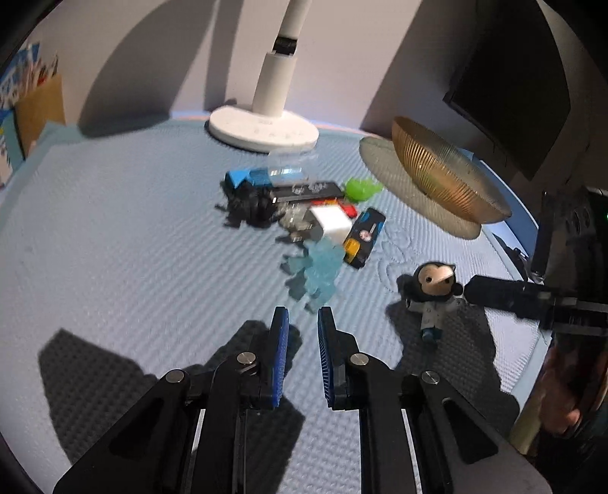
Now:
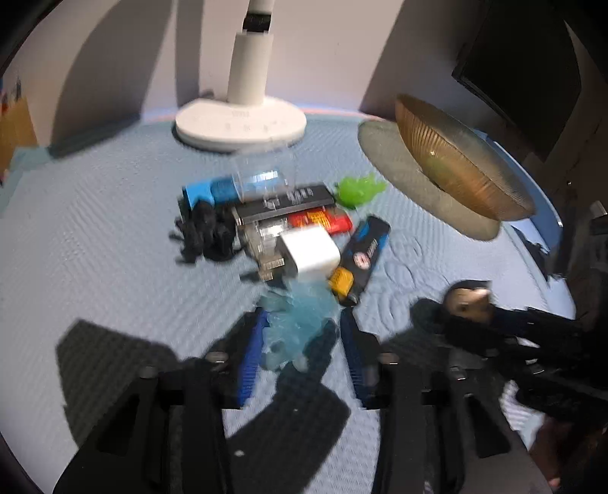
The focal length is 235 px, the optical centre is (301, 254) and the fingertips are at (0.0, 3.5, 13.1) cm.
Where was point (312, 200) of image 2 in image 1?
[327, 192]
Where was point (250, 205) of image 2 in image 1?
[282, 189]
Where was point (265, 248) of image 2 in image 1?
[295, 220]
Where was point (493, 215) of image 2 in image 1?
[473, 218]
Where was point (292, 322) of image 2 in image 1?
[312, 271]
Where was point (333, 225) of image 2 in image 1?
[343, 210]
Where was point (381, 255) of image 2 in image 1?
[379, 236]
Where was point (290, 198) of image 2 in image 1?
[310, 189]
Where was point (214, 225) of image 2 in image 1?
[257, 199]
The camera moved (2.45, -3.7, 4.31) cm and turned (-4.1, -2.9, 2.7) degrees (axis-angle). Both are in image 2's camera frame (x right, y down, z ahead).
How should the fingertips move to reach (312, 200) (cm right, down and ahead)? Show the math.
Match in image 1: (327, 192)
Lens distortion: too large to triangulate
Depth by eye ≈ 17.0 cm
Right of the camera = (x - centre x) · depth / focal length = (312 - 301) · 17.0 / 235 = 0.8 cm
Down from the camera = (y - centre y) · depth / focal length = (200 - 254) · 17.0 / 235 = -3.9 cm
Offset = (right, down, depth) - fingertips = (0.8, -3.9, 17.0) - (0.0, 3.5, 13.1) = (0.8, -7.4, 3.9) cm
If I closed now, would that point be between the fingertips? no
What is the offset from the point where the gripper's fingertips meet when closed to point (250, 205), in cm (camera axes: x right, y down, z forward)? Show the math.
Match in image 1: (282, 189)
Lens distortion: small
Corrected for the turn = (282, 189) rotated by (4.1, 2.9, -2.7) degrees = (290, 171)
Shift in x = 290 - 250 = 40 px
Pixels from centre = 290 - 301 = -11 px
Depth = (focal length · move right - pixels from centre · move ahead) / shift = (235 · 2.45 - (-11) · 4.31) / 40 = (575.75 - (-47.41)) / 40 = 623.16 / 40 = 15.6 cm
Right of the camera ≈ -3.5 cm
Down from the camera ≈ -3.4 cm
Offset = (right, down, depth) - fingertips = (-3.5, -3.4, 15.6) - (0.0, 3.5, 13.1) = (-3.5, -6.9, 2.5) cm
If I closed now, would that point be between the fingertips? no
